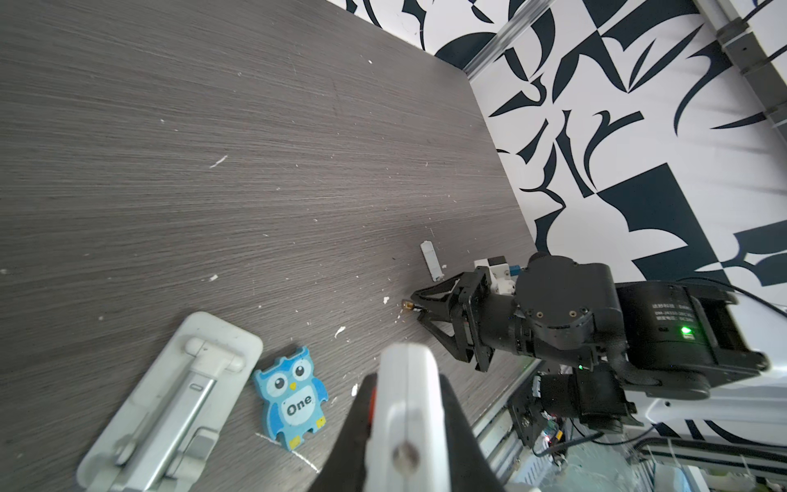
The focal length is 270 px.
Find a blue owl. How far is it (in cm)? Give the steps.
Pixel: (293, 393)
Endpoints: (274, 364), (305, 431)
Span in the image = √((305 − 274)² + (431 − 364)²) = 74 px
Actual span ≈ 6.2 cm
Depth = focal length × actual span / span in the image = 270 × 6.2 / 74 = 22.6 cm
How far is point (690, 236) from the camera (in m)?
0.565
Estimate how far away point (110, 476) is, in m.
0.169
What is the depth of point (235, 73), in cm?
33.8
